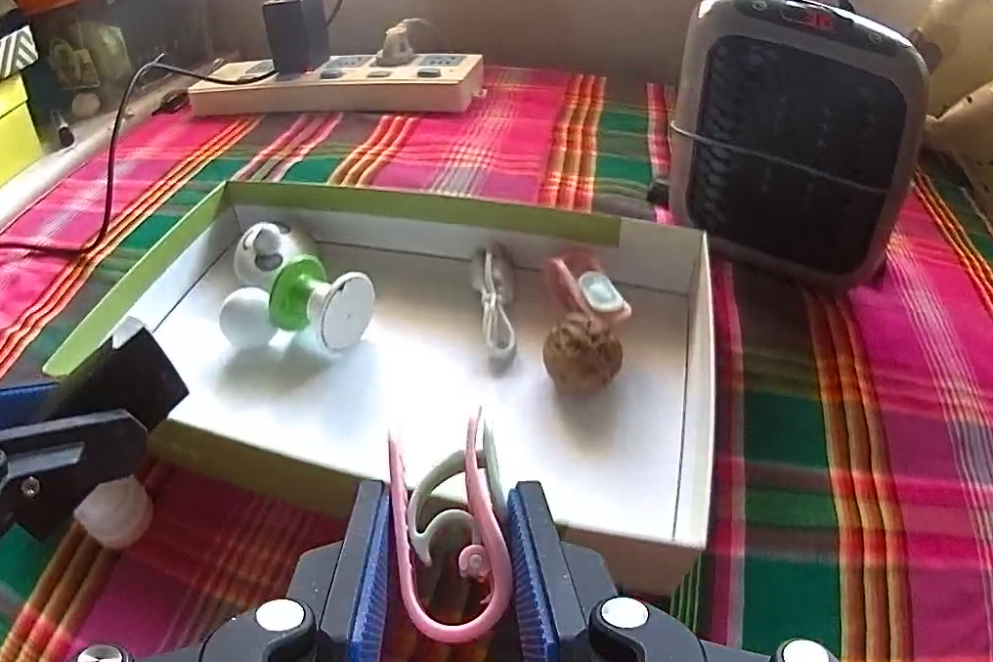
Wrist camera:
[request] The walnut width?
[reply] 2.8 cm
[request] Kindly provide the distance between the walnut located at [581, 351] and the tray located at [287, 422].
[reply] 11.1 cm
